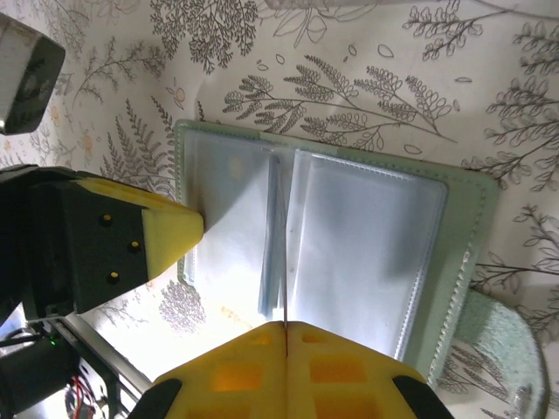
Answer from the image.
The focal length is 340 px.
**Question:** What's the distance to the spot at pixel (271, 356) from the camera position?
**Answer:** 7.1 cm.

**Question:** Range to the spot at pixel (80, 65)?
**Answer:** 25.3 cm.

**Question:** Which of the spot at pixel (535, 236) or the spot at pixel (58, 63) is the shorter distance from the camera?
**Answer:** The spot at pixel (535, 236).

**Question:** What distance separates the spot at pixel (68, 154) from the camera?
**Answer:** 29.8 cm.

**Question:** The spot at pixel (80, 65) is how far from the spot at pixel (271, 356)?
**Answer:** 27.3 cm.

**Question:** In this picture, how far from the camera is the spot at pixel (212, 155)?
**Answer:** 17.4 cm.

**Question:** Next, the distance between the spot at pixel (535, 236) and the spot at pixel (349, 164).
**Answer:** 6.6 cm.

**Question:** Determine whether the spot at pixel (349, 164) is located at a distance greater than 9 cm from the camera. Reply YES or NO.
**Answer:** YES.

